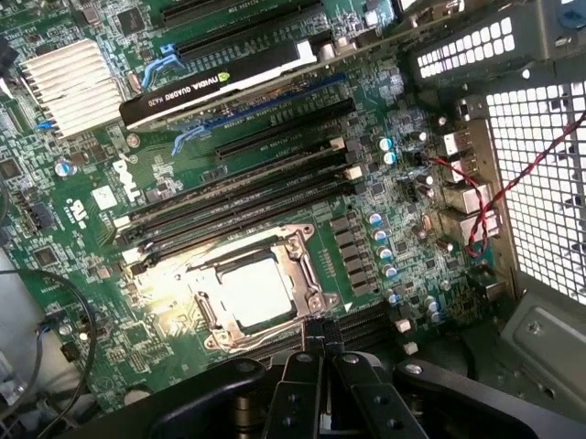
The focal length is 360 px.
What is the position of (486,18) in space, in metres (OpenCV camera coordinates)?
(0.077, -0.082, 0.142)

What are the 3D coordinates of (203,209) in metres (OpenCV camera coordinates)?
(-0.057, -0.009, 0.232)

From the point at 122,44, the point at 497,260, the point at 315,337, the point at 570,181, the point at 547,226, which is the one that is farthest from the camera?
the point at 497,260

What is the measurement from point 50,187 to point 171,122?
12.4 centimetres

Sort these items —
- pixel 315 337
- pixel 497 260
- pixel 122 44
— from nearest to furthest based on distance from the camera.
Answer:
pixel 315 337 < pixel 122 44 < pixel 497 260

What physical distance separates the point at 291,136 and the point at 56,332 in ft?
0.70

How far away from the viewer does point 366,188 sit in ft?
0.73

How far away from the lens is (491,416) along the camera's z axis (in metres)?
0.08

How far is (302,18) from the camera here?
0.21m

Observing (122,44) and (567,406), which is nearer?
(567,406)

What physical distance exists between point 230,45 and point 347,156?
95mm

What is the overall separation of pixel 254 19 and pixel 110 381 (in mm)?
265

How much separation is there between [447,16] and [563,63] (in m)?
0.05

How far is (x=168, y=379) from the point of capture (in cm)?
26.6

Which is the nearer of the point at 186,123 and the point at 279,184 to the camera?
the point at 186,123

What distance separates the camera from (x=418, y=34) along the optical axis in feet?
0.54

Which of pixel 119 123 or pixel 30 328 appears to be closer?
pixel 119 123

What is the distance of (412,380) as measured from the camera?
0.311 ft

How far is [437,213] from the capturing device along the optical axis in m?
0.25

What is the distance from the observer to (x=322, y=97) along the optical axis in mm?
224

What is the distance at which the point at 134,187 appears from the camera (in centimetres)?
22.8

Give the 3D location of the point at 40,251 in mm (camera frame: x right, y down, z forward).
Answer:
(-165, 18, 233)

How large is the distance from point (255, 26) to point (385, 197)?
5.19 inches
